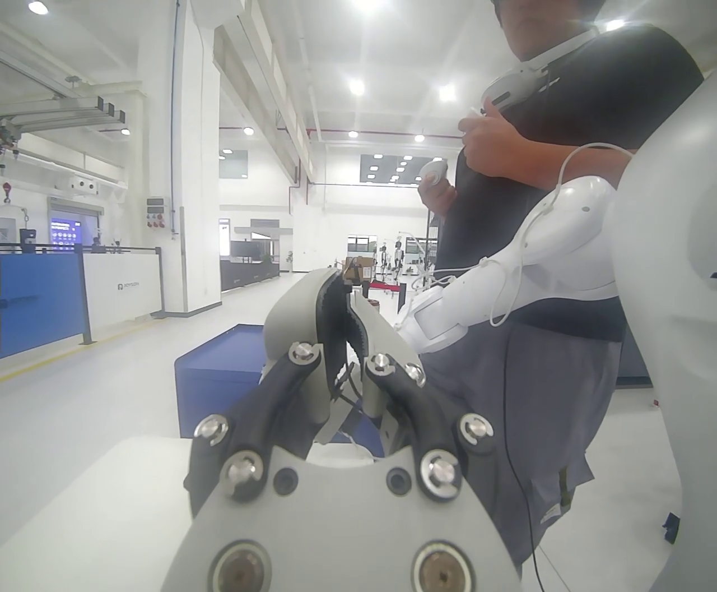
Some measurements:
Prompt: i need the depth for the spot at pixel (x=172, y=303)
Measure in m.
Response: 4.385 m

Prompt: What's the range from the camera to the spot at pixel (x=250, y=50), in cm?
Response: 562.3 cm

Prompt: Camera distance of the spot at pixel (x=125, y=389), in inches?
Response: 80.9 in

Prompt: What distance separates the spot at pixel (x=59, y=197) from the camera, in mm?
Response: 4470 mm

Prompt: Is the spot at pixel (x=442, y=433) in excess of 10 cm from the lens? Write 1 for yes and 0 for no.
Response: 0

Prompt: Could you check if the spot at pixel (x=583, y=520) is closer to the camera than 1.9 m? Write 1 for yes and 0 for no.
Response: 1

